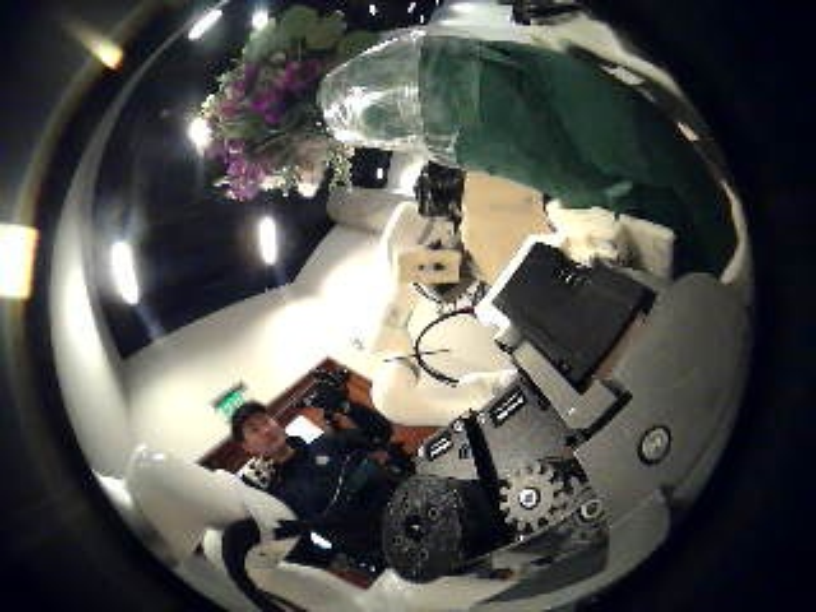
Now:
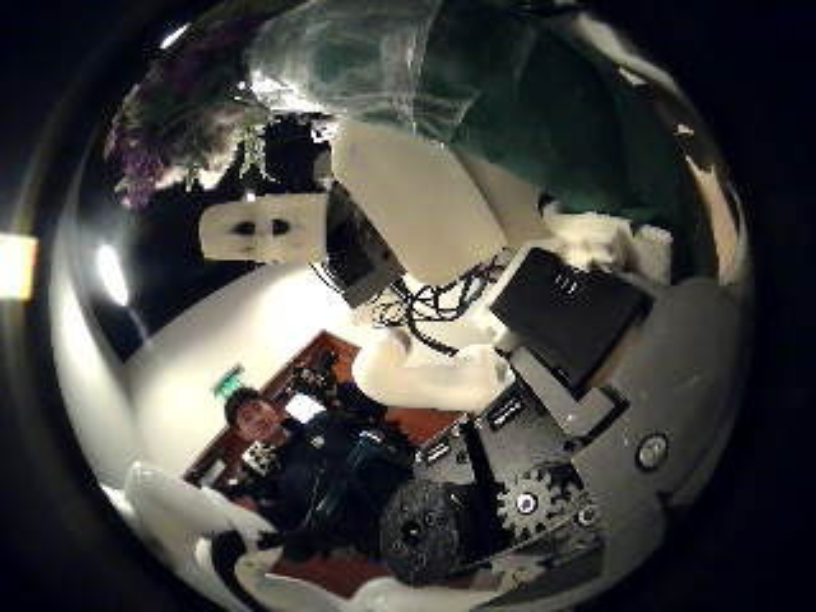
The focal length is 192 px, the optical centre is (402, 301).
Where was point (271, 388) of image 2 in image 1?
[273, 409]
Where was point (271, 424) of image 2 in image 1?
[277, 438]
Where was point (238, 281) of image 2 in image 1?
[247, 302]
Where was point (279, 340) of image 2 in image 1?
[283, 362]
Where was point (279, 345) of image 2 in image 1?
[283, 367]
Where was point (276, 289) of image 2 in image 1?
[284, 313]
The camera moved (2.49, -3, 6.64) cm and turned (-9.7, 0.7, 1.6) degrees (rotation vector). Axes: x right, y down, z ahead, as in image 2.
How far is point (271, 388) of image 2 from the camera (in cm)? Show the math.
In image 1: (273, 409)
Lens distortion: too large to triangulate
Depth ≈ 120.4 cm
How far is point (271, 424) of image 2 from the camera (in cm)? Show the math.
In image 1: (277, 438)
Lens distortion: too large to triangulate
Depth ≈ 53.9 cm
